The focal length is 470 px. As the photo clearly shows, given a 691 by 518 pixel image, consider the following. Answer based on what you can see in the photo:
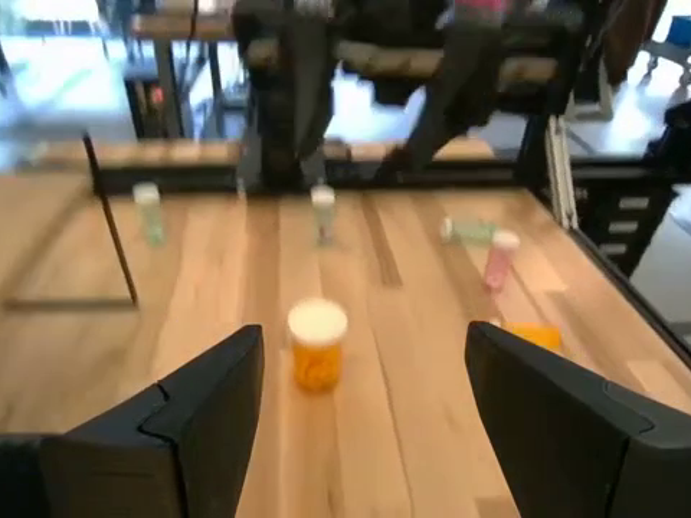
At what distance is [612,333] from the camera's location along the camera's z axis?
0.464m

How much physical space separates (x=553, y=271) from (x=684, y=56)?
404.0 centimetres

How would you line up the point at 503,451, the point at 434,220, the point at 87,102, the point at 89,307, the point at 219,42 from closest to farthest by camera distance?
1. the point at 503,451
2. the point at 89,307
3. the point at 434,220
4. the point at 219,42
5. the point at 87,102

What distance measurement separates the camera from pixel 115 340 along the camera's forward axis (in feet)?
1.367

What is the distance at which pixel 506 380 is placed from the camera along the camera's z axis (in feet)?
0.290

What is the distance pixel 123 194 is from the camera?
633 millimetres

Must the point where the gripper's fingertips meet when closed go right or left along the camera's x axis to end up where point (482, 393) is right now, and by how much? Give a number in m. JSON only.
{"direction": "right", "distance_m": 0.024}

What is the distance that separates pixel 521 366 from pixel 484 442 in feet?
1.012

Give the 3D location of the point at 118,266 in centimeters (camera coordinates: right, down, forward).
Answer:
(-25.2, 0.9, 50.4)

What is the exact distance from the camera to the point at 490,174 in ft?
2.305

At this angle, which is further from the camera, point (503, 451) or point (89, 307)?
point (89, 307)

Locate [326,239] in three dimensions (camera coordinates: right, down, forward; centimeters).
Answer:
(-2.5, -2.4, 56.7)

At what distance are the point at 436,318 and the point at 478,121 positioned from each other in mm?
246

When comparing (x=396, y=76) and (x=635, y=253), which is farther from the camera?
(x=635, y=253)

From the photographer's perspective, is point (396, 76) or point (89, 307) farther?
point (89, 307)

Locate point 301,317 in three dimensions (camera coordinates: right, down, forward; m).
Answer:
(-0.035, 0.045, 0.361)

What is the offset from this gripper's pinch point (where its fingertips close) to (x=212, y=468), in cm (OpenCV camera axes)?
(-2.5, 1.2, -3.9)

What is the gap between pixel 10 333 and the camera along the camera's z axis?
415 mm

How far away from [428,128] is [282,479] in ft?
0.830

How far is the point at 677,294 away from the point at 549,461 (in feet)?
7.240

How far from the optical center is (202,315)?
0.450 meters

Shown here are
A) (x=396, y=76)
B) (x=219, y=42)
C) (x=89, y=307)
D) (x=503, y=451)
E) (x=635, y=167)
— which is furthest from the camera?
(x=219, y=42)

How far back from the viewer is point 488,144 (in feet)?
2.646

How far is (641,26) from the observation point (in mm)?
2004

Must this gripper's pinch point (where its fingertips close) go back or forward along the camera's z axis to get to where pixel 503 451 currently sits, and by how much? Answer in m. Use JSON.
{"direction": "back", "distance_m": 0.020}

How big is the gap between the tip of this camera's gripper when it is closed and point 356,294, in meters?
0.380

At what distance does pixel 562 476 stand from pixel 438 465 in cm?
29.3
